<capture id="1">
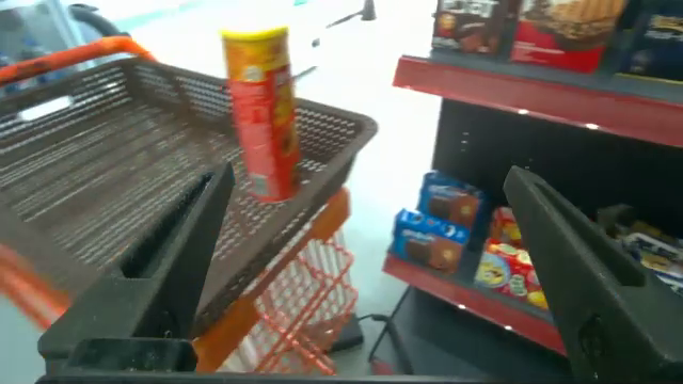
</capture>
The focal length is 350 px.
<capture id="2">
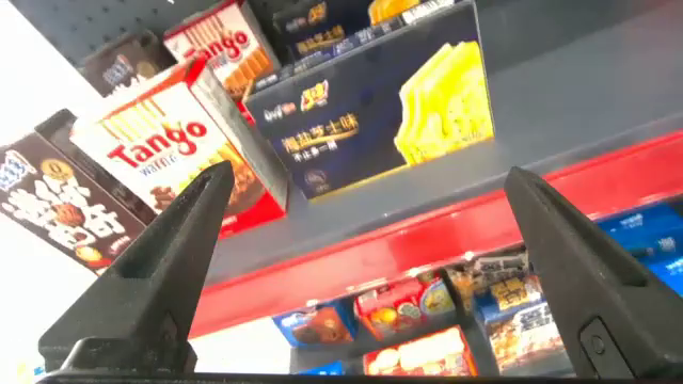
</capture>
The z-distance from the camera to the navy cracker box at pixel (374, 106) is 23.9 centimeters.
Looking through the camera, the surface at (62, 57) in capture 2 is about 43.0 centimeters away.
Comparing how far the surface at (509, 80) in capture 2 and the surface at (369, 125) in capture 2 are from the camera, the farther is the surface at (509, 80) in capture 2.
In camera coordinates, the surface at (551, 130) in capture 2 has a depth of 25.0 centimeters.
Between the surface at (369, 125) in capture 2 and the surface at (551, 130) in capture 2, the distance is 13.0 centimeters.
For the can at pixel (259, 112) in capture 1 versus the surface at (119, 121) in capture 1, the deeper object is the surface at (119, 121) in capture 1.
